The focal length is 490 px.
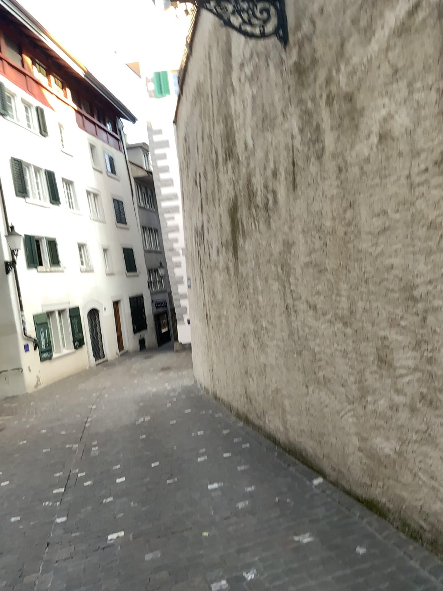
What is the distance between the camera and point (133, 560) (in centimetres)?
304

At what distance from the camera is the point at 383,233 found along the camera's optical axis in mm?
2539

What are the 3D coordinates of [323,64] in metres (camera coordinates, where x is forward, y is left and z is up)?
(3.12, -0.65, 1.43)

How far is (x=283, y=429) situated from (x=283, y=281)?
1486 millimetres

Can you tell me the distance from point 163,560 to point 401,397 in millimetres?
1716

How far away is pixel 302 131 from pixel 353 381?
1.82 metres

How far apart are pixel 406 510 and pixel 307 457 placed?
1629mm

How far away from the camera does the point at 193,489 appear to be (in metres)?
4.13

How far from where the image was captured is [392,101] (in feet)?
7.66

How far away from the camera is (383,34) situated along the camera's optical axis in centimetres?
237

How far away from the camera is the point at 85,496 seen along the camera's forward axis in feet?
14.9

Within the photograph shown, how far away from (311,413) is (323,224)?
1624 mm

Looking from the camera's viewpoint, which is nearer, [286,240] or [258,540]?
[258,540]

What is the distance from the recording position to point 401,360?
254 cm

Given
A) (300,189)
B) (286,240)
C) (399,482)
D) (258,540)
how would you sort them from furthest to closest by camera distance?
(286,240) → (300,189) → (258,540) → (399,482)

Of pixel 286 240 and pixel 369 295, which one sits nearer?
pixel 369 295

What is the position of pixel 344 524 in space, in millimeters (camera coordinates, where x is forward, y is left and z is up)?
(2979, -751, -1430)

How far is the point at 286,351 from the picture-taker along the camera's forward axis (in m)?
4.53

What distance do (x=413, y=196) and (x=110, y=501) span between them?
3.56 meters

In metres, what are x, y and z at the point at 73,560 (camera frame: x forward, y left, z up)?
(3.22, 0.97, -1.79)

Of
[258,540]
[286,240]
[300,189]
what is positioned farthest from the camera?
[286,240]

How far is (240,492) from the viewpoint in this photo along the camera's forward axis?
12.8 ft
